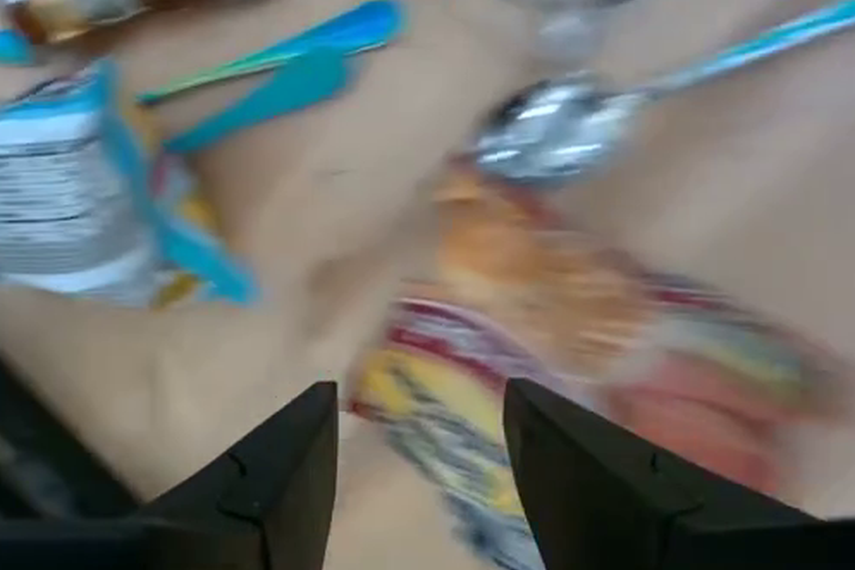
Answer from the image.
Robot, how far are your fingertips from the snack packet at (x=74, y=207)? (in m) 0.139 meters, roughly.
Would you need to slide right to line up with the metal spoon at (x=556, y=130)? Yep.
From where this photo was taken, how far away is the metal spoon at (x=556, y=130)? (in m) I'd estimate 0.198 meters.
